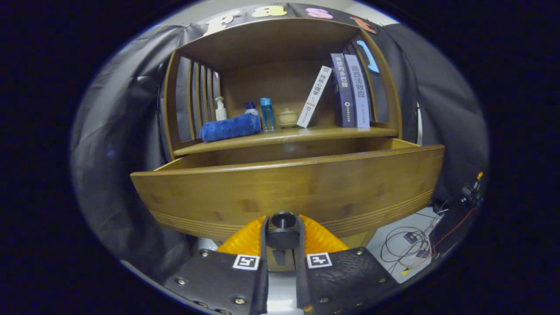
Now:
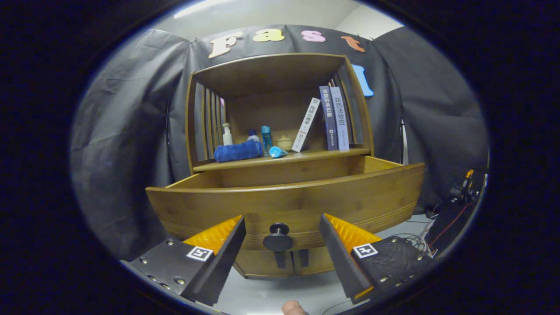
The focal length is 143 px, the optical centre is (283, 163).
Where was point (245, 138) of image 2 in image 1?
[241, 112]
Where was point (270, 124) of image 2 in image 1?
[271, 96]
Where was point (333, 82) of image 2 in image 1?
[347, 51]
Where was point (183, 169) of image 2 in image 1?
hidden
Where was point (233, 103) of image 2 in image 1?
[229, 75]
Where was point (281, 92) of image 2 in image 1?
[284, 62]
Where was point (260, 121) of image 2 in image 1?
[259, 94]
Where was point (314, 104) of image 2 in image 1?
[325, 73]
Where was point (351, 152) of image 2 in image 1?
[374, 132]
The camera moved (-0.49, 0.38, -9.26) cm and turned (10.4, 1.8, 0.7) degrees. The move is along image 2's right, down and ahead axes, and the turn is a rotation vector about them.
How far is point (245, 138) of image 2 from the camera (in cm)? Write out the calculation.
Same point in image 1: (241, 112)
Lens distortion: too large to triangulate
Estimated depth ≈ 69.4 cm
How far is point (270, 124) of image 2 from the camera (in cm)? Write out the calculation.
Same point in image 1: (271, 96)
Lens distortion: too large to triangulate
Estimated depth ≈ 69.0 cm
